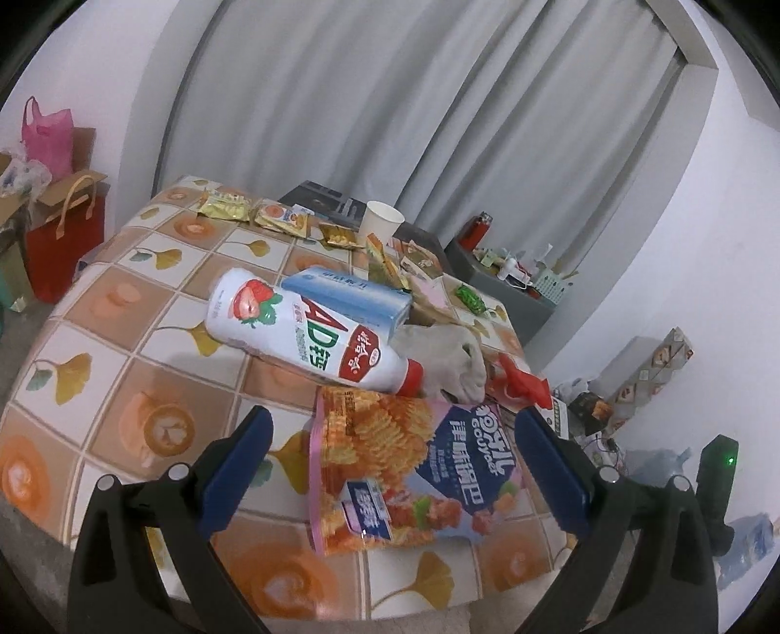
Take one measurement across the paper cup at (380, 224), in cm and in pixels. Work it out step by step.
Real size ≈ 6.1 cm
Endpoints: (362, 219), (396, 229)
Size in the image = √((396 - 362)² + (229 - 219)²) = 35 px
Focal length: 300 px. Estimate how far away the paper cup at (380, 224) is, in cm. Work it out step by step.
Distance from the camera = focal length · real size / size in the image = 300 · 6.1 / 35 = 52.3 cm
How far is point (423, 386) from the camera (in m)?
0.294
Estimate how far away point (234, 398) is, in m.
0.207
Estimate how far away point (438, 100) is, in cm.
83.3
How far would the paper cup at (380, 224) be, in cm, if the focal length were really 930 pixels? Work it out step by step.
Distance from the camera = focal length · real size / size in the image = 930 · 6.1 / 35 = 162.1 cm
